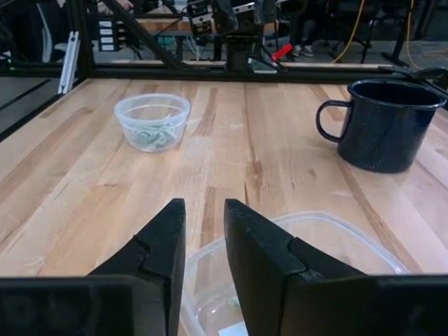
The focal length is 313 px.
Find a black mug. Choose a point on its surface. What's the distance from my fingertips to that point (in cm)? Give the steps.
Where the fingertips would meet: at (211, 217), depth ≈ 10.9 cm
Black mug: at (383, 126), depth ≈ 36.6 cm
Forward = object depth - fingertip depth = 36.6 - 10.9 = 25.7 cm
Right of the fingertips ≈ 22.9 cm
Down from the fingertips ≈ -6.3 cm
Distance = √(forward² + right² + down²) = √(25.7² + 22.9² + (-6.3)²) = 35.0 cm
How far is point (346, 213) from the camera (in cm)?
32.8
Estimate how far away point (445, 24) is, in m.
3.816
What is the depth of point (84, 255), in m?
0.289
